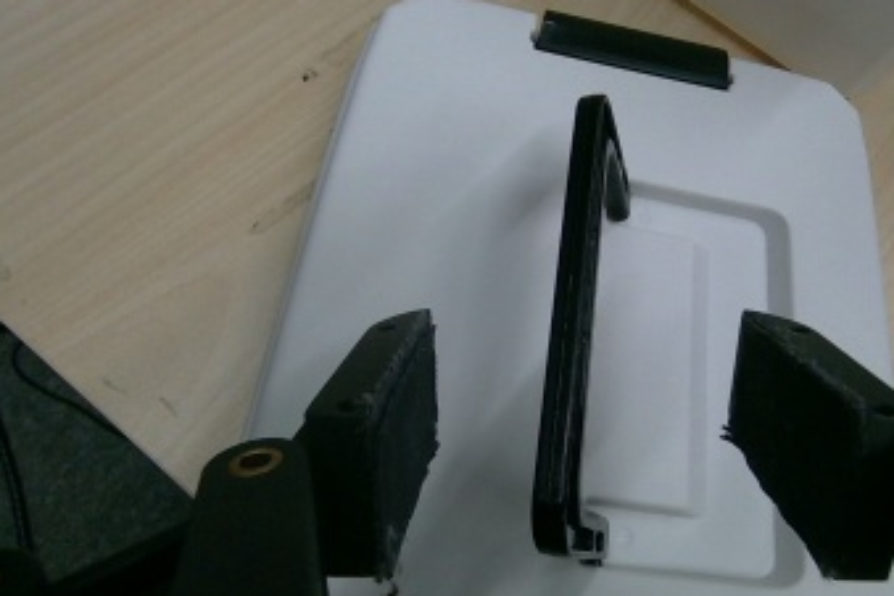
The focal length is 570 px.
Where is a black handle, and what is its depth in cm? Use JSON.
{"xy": [568, 528], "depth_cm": 10.7}
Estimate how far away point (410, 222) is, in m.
0.17
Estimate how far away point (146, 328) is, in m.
0.17
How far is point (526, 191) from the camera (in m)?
0.18
